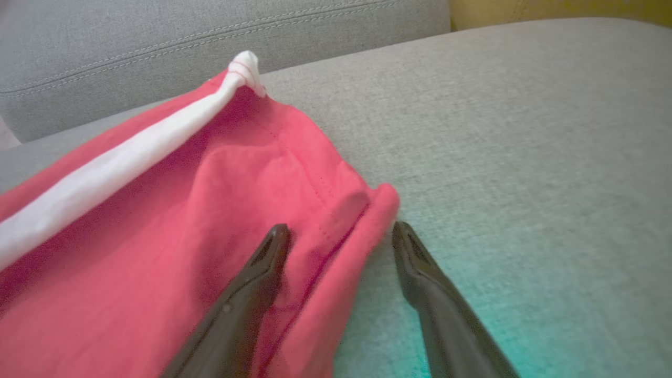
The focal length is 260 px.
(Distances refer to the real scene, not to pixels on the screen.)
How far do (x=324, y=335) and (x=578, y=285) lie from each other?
92 millimetres

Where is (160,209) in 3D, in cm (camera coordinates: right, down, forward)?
(-8.1, -0.1, 11.8)

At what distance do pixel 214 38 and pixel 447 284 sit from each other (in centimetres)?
30.9

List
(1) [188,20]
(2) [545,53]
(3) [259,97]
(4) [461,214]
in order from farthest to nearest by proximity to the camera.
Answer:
(1) [188,20]
(2) [545,53]
(3) [259,97]
(4) [461,214]

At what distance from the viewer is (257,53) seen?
0.876 feet

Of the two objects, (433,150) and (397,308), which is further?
(433,150)

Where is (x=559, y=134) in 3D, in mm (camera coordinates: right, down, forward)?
(108, -37, 122)

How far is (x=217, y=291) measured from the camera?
0.09 metres

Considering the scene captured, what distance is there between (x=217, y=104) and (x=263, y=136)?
2.4 cm

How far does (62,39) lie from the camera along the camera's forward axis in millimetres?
253

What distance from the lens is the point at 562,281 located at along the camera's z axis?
91 mm

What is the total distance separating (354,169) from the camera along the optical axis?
108mm

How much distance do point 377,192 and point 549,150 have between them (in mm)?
86

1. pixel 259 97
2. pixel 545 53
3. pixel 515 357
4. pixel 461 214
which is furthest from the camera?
pixel 545 53

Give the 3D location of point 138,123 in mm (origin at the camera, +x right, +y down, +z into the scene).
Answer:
(-89, -39, 114)

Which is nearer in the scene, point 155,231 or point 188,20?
point 155,231

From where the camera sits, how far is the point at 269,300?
0.08 metres

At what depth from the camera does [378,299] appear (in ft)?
0.30

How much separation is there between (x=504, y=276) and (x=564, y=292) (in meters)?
0.02

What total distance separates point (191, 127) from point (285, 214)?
5.6 centimetres

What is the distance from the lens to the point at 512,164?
115 mm

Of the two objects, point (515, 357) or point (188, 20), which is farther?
point (188, 20)

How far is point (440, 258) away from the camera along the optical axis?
0.10 m
